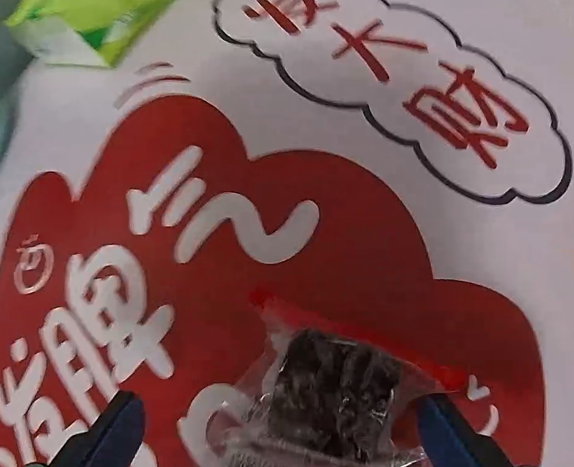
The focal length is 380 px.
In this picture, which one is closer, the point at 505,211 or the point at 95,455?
the point at 95,455

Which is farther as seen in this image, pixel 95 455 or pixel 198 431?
pixel 198 431

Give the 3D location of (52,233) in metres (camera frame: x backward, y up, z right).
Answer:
(-0.182, 0.005, -0.131)

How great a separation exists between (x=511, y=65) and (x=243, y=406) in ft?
0.657

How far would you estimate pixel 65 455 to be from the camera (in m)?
0.068

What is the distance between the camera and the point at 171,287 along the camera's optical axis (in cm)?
15.3

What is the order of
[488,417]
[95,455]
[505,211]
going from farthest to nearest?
1. [505,211]
2. [488,417]
3. [95,455]

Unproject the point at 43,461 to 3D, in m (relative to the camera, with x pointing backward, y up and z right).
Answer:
(-0.143, -0.116, -0.132)

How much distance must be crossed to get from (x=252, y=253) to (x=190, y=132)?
0.072m

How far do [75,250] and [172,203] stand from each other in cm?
6.2

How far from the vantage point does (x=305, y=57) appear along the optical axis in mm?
175

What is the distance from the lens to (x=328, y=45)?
17.5 centimetres

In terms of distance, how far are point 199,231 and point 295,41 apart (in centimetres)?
11.1

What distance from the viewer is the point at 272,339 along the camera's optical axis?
0.137 m

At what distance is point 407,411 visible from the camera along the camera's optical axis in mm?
109

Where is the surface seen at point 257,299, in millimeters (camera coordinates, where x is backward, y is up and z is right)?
(-143, -25, -11)

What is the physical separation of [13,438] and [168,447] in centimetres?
11.6

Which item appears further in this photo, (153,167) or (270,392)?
(153,167)

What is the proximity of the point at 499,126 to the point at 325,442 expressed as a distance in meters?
0.145

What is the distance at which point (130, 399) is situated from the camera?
0.096 meters

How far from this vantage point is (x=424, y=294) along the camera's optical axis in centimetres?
12.9

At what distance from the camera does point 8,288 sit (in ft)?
0.595

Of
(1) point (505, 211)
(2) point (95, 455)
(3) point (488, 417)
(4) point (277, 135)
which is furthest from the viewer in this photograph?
(4) point (277, 135)
